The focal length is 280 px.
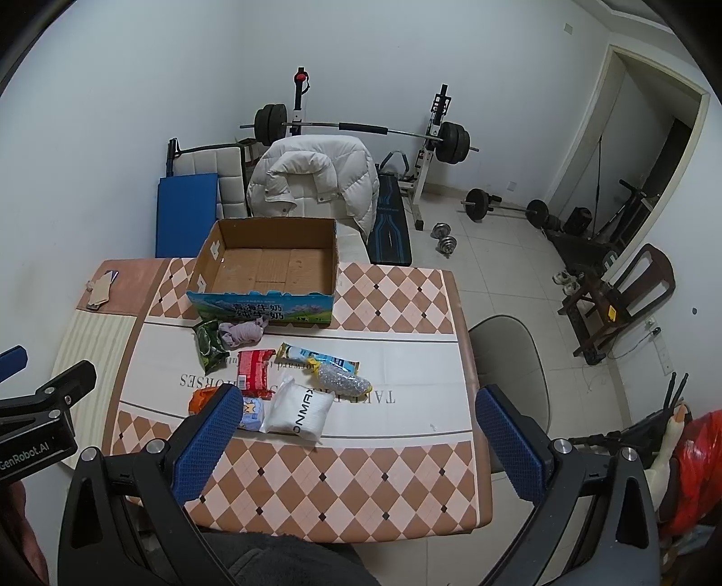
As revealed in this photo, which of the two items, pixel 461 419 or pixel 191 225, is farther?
pixel 191 225

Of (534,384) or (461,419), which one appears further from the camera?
(461,419)

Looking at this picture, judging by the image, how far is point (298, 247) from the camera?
0.740m

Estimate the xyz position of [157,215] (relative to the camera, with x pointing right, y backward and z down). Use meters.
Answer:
(-0.894, -0.947, -0.405)

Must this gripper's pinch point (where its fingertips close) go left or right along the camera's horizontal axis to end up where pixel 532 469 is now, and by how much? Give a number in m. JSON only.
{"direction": "right", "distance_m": 0.053}

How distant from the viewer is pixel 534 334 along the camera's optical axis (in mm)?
1555

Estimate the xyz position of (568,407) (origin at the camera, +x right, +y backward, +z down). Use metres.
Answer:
(1.279, -1.261, 0.617)

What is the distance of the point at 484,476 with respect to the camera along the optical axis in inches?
18.13

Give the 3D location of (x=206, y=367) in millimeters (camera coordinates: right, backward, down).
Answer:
(-324, -518, 130)

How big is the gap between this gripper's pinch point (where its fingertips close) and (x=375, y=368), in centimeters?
46.4

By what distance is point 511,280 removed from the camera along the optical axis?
5.954 feet

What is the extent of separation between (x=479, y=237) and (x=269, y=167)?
1.704m

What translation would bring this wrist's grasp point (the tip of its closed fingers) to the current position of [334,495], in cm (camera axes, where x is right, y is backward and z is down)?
(-4.6, -29.2, 30.9)

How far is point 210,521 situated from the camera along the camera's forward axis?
0.347m

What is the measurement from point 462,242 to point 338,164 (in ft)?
4.102

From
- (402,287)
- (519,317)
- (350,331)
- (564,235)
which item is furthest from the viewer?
(564,235)

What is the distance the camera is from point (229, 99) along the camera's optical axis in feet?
4.370

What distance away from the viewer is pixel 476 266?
184.2 centimetres

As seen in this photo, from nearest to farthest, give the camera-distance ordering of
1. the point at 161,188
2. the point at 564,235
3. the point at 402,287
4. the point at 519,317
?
the point at 402,287, the point at 161,188, the point at 519,317, the point at 564,235

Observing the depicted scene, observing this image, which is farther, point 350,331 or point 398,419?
point 350,331

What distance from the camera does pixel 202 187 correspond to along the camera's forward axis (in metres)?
0.989

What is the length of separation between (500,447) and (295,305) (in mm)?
511

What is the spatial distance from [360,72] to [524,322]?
2.080 metres

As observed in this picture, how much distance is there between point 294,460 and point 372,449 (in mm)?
148

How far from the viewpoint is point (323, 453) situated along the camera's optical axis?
0.467m

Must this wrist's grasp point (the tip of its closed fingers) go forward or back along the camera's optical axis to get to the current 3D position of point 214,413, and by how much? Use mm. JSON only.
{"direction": "back", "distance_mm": 41}

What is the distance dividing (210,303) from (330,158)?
0.838 m
